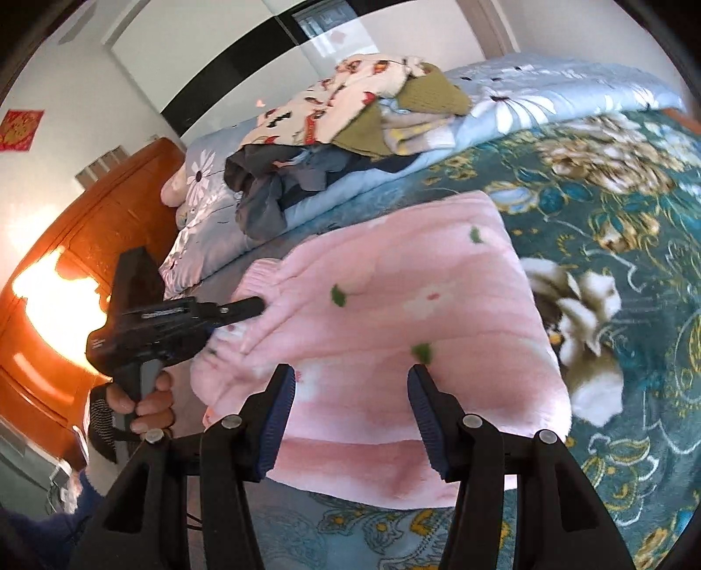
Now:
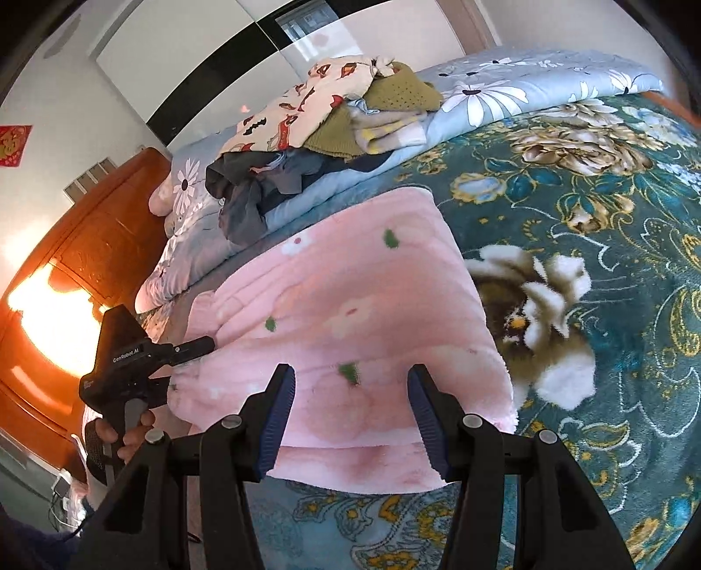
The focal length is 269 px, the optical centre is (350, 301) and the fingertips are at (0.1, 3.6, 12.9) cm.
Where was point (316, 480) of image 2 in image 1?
[344, 493]
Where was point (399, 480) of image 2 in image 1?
[436, 494]
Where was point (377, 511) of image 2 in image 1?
[408, 524]
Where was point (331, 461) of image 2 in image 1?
[364, 475]
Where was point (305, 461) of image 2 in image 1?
[338, 474]
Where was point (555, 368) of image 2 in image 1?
[587, 386]
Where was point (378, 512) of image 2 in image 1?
[409, 526]
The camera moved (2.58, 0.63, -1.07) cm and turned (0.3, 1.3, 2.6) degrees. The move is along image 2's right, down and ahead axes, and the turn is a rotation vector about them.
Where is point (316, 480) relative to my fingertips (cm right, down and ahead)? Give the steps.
Same point in image 1: (344, 493)
Lens distortion: too large to triangulate
Depth by eye ≈ 14.6 cm
Right of the camera ≈ -2.2 cm
Down from the camera ≈ 11.7 cm
Offset = (right, down, depth) − fingertips = (-2.2, 11.7, 14.6) − (0.1, 3.6, 12.9) = (-2.3, 8.1, 1.7) cm
Is that point where the fingertips would close? no
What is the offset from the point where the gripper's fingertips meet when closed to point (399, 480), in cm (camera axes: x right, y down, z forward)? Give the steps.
Same point in image 1: (436, 494)
Lens distortion: too large to triangulate
Depth by eye ≈ 12.5 cm
Right of the camera ≈ 2.8 cm
Down from the camera ≈ 10.1 cm
Offset = (right, down, depth) − fingertips = (2.8, 10.1, 12.5) − (0.1, 3.6, 12.9) = (2.7, 6.5, -0.4) cm
Is that point where the fingertips would close? no
